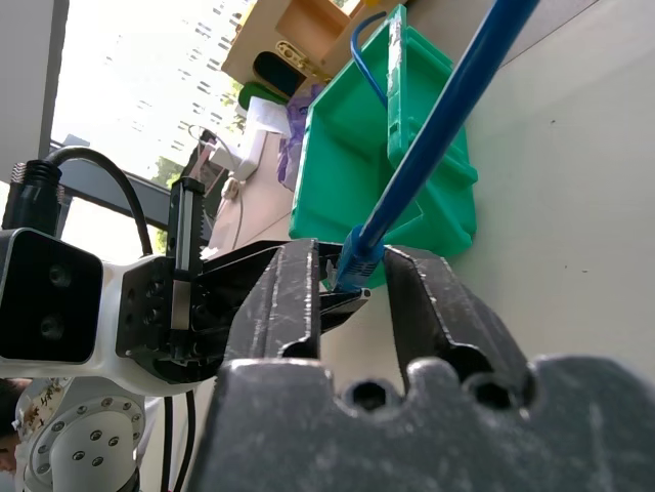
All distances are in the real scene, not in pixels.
### From pixel (441,476), how far is pixel (303,194)?
28.2 centimeters

### Would you say pixel (593,205) or pixel (425,152) is farther from the camera?
pixel (593,205)

### If I'm looking through this camera, how far away is pixel (303,194)?
31.7 centimeters

### Estimate the distance from the camera to pixel (539,222).
21.5 centimeters

### Pixel (441,476) and pixel (57,412): how much farther off is the second one?
16.3 centimeters

### What's the camera depth reading for pixel (29,411)?
22.4 centimeters

